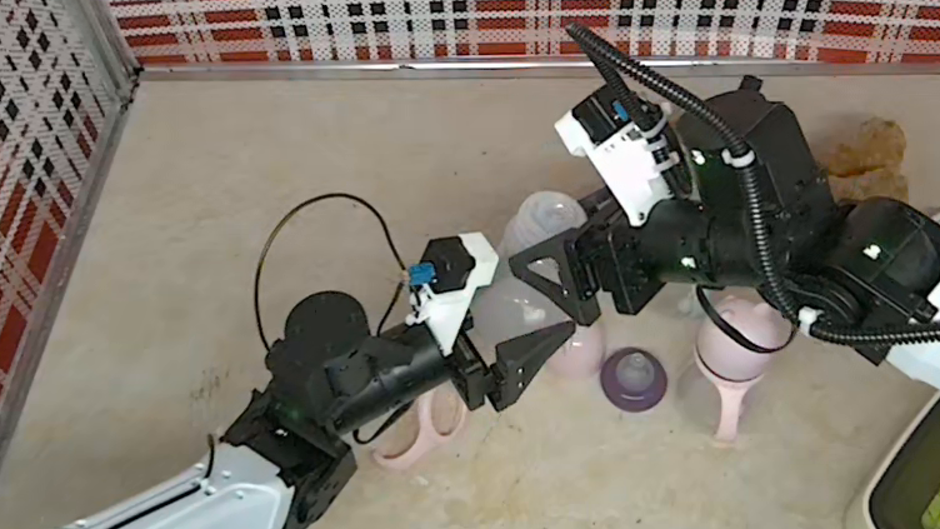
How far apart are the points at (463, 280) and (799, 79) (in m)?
0.765
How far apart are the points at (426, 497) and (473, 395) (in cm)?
22.9
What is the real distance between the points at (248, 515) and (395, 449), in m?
0.339
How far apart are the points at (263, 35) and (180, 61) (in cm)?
13.1
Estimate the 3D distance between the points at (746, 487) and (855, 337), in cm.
43.2
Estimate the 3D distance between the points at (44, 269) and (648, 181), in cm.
82.2
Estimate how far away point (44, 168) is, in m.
1.089
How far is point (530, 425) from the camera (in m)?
0.926
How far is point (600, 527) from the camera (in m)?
0.858
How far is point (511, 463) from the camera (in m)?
0.903
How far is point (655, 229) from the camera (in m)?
0.613
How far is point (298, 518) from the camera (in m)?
0.630
